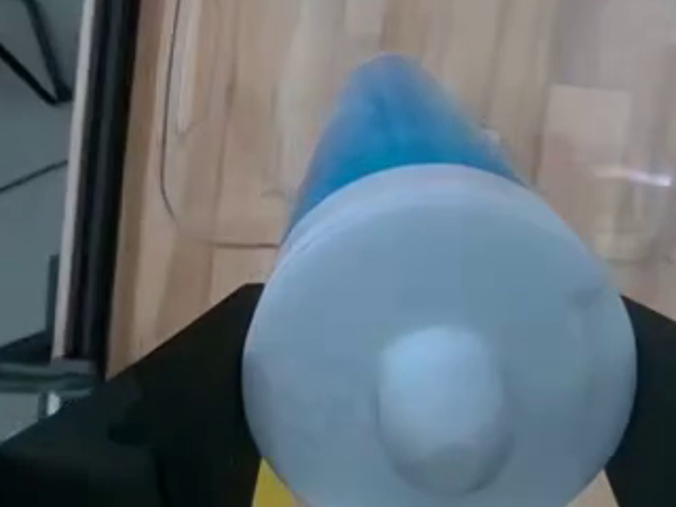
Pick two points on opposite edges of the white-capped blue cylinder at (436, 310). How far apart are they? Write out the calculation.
Real size: about 4.4 cm
Opposite edges: (273, 468), (545, 206)
Apparent size = sqrt((545 - 273)^2 + (468 - 206)^2) = 378 px
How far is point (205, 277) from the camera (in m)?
0.420
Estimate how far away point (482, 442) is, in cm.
7.2
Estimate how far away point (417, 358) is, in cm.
7.3
